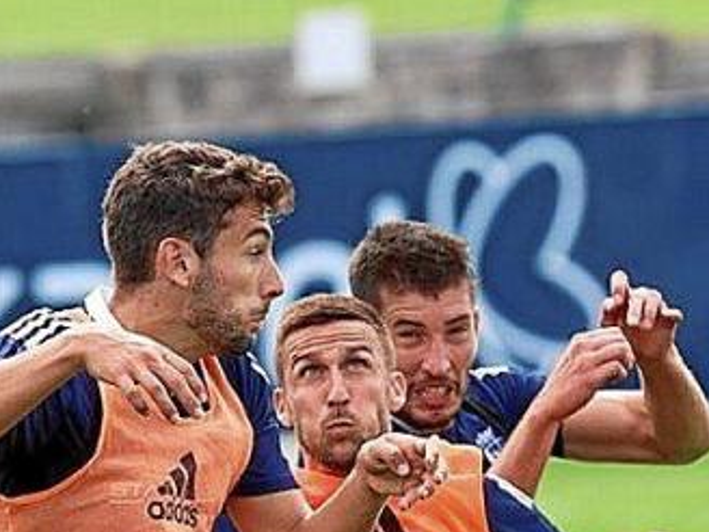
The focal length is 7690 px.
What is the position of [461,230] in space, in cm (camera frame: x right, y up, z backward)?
(55, 18, -3957)

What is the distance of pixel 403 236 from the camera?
17.1 meters

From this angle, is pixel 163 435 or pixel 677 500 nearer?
pixel 163 435

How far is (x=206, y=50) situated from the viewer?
52.0 meters

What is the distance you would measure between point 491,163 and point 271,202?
25.0m

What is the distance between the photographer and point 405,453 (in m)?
14.3

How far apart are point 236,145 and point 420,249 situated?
22.4m

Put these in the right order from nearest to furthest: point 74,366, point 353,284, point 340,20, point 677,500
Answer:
point 74,366 < point 353,284 < point 677,500 < point 340,20

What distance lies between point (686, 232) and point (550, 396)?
78.6ft

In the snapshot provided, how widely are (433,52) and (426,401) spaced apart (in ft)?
116

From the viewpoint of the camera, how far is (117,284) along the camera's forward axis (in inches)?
585

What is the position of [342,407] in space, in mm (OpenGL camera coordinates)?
(-24, -290, -15741)

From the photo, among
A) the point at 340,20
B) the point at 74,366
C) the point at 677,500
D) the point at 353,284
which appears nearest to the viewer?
the point at 74,366

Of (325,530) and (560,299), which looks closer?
(325,530)

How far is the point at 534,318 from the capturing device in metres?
39.4

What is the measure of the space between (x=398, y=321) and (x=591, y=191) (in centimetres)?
2342

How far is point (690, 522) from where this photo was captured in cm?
3573

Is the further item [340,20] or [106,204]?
[340,20]

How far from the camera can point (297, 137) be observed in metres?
39.3

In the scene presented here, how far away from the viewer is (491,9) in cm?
5700

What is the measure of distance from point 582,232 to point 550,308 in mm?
617

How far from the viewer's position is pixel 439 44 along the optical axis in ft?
172

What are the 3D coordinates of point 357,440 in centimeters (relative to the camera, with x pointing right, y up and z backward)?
(1, -36, -1581)
